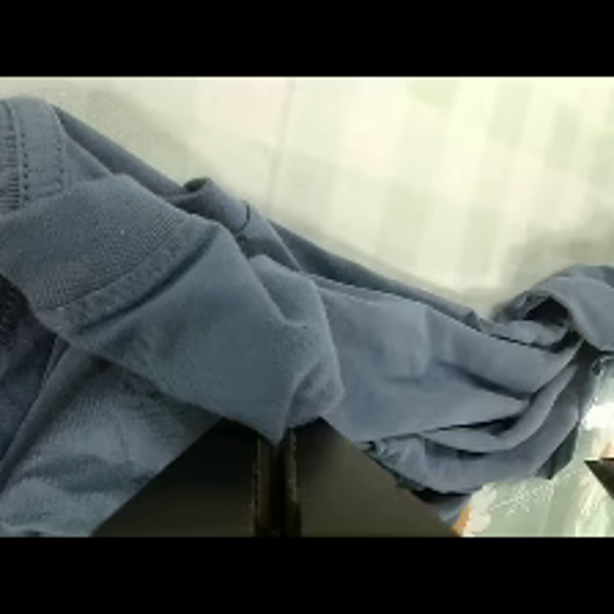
- Need to know how much deeper pixel 604,206 is than pixel 195,190.
Options: 26.5 centimetres | 18.4 centimetres
- 26.5 centimetres
- For this photo, is pixel 494,508 or pixel 289,209 closer to the camera?
Options: pixel 289,209 | pixel 494,508
- pixel 289,209
- how far away is pixel 563,160 from the camera in this shot
Options: 79.9 centimetres | 43.2 centimetres | 147.8 centimetres
- 43.2 centimetres
- Depth estimate for pixel 431,280, please.
Options: 92.0 centimetres | 147.5 centimetres | 35.8 centimetres | 57.4 centimetres
- 35.8 centimetres
